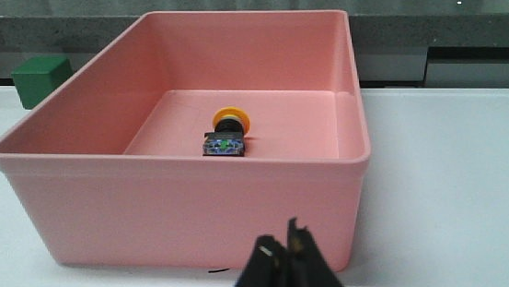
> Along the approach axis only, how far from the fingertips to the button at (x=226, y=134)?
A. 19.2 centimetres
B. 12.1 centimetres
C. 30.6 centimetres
C
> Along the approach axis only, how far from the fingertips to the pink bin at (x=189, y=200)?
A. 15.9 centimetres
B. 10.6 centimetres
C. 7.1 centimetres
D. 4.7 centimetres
A
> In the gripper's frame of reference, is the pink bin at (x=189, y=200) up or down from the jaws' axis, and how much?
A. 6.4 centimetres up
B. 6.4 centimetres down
B
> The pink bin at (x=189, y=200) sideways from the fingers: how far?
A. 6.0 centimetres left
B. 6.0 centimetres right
A
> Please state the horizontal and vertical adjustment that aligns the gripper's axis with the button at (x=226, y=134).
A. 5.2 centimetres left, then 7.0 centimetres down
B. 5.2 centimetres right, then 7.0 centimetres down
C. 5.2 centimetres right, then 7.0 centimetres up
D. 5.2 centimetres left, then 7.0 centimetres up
A
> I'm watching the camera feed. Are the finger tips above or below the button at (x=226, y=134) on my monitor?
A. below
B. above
A
